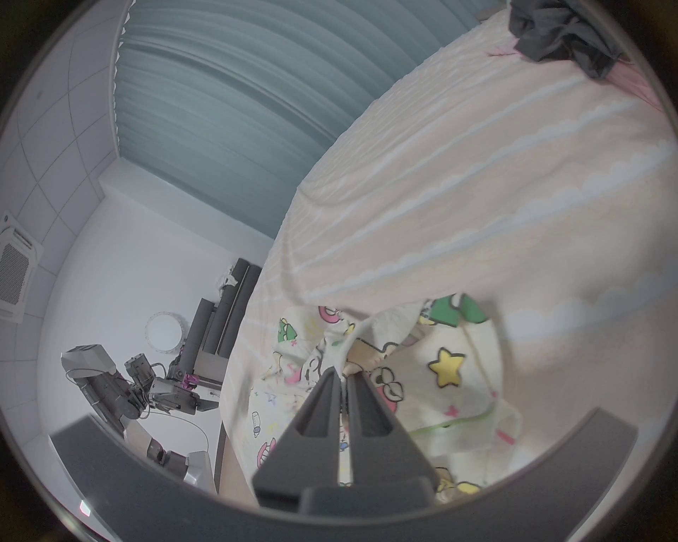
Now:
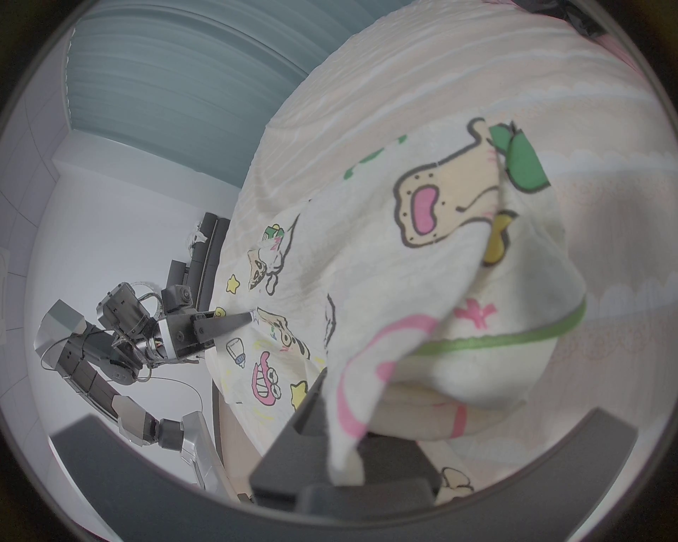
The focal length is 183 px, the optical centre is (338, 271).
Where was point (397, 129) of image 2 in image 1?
[397, 243]
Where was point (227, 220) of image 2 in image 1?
[258, 269]
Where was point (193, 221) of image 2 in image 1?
[226, 264]
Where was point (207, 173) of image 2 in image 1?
[243, 222]
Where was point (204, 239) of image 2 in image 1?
[235, 283]
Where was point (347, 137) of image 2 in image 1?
[357, 236]
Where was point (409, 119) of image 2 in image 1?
[409, 232]
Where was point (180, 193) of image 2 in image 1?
[217, 238]
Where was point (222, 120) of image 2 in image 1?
[259, 177]
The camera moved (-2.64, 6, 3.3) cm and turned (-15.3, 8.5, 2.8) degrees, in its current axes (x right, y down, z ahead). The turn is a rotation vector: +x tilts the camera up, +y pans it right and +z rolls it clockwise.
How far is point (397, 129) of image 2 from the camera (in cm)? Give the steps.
Match in image 1: (397, 243)
Lens distortion: too large to triangulate
Estimated depth ≈ 15.1 cm
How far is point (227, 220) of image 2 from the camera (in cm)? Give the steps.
Match in image 1: (258, 269)
Lens distortion: too large to triangulate
Estimated depth ≈ 195.1 cm
